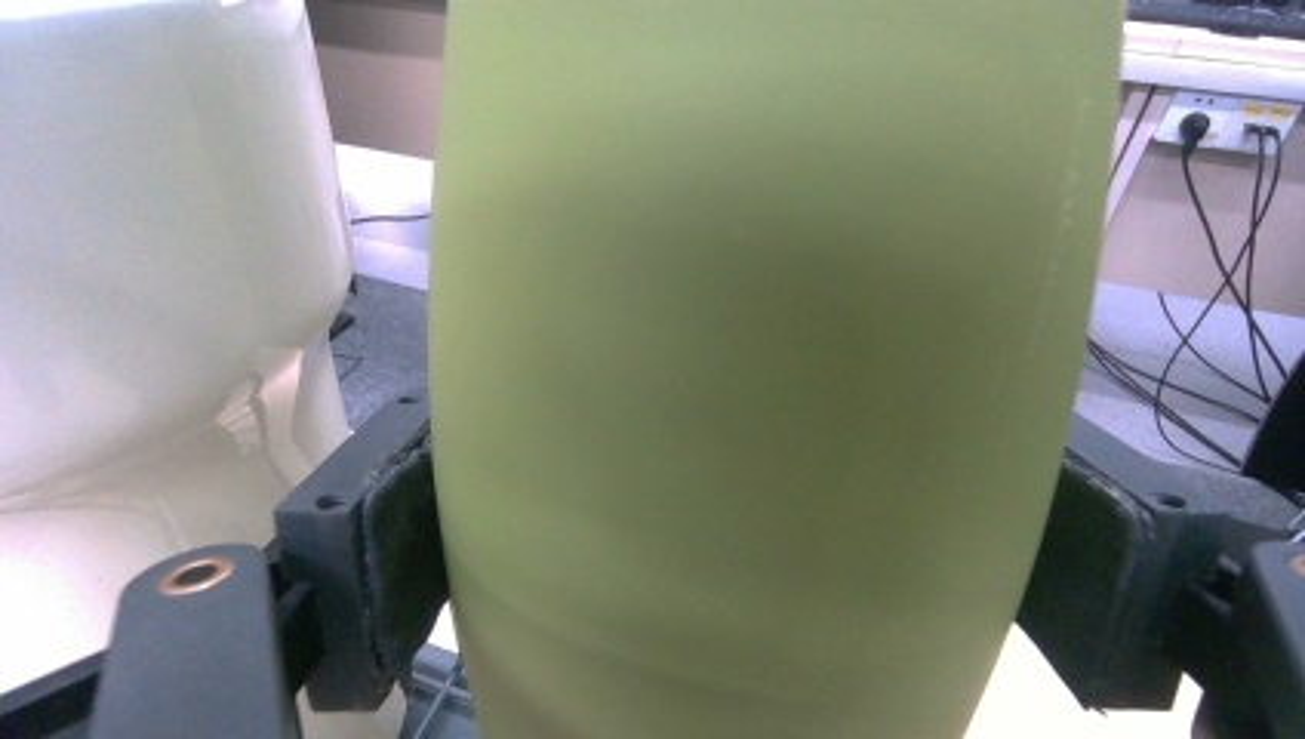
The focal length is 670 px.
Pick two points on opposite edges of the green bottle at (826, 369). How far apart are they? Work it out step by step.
Real span ≈ 5.8 cm
Edges: (432, 369), (1078, 369)
Span in pixels = 1078 − 432 = 646 px
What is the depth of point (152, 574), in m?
0.06
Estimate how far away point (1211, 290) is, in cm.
121.3
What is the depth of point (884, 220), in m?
0.05
